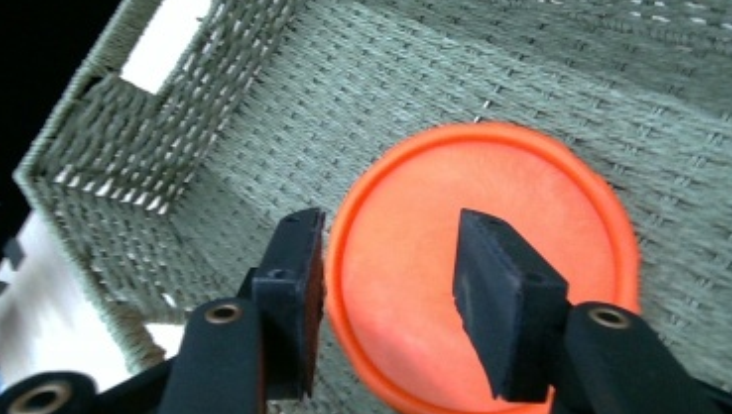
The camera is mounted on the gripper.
[request] Can you tell how far the basket floor seen at (x=423, y=62) is from the camera (centimetres)? Answer in JSON.
[reply] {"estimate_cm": 27.9}
[request] Check whether pixel (x=149, y=201) lies at a greater depth than the plate seen at (x=540, y=201). Answer in JSON.
[reply] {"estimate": true}
[request] Depth of pixel (x=235, y=30) from the viewer (centimetres)? Answer in JSON.
[reply] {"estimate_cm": 31.3}
[request] What is the distance between the camera and pixel (x=657, y=155) (centimetres)? Answer in JSON.
[reply] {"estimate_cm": 20.6}
[request] How far would I have to move to get from the basket floor seen at (x=423, y=62) to the plate seen at (x=540, y=201) in a straight line (centimetres)? Answer in JSON.
[reply] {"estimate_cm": 12.4}
[request] Along the viewing direction, how far away is pixel (x=510, y=377) (centimetres)? Answer in JSON.
[reply] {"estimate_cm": 7.5}
[request] Length of the straight line joining pixel (x=235, y=30) and pixel (x=221, y=151) (centimetres)? Answer in JSON.
[reply] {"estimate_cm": 9.3}
[request] camera-to-pixel (x=215, y=252) minus camera-to-pixel (x=300, y=323) (centimetres)? Answer in JSON.
[reply] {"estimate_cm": 24.5}
